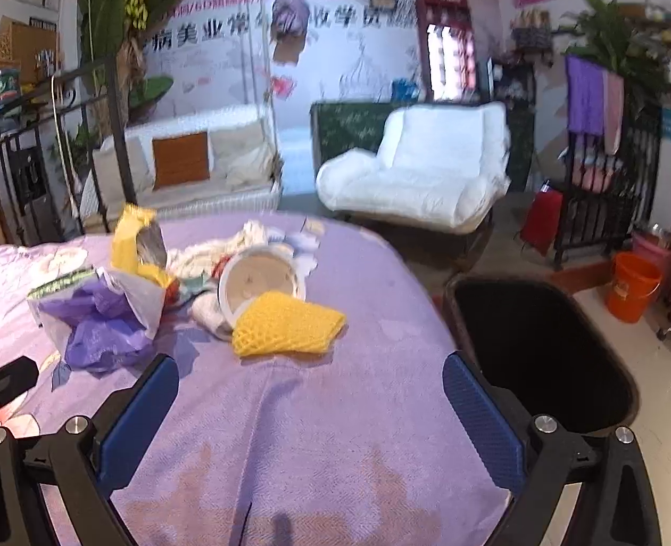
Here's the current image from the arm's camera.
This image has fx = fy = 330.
Question: Is the distance from the camera to the spot at pixel (131, 358) smaller than the distance from the camera to the black bin at (539, 352)?
Answer: Yep.

Question: Please tell me the depth of the spot at pixel (563, 213) as seen from the camera. (Unit: inches)
Answer: 47.3 in.

Question: For this image, determine the depth of the spot at pixel (371, 535). (Unit: inches)
Answer: 5.2 in.

Question: Give me the range from the camera to the spot at pixel (568, 218). (Unit: inches)
Answer: 51.1 in.

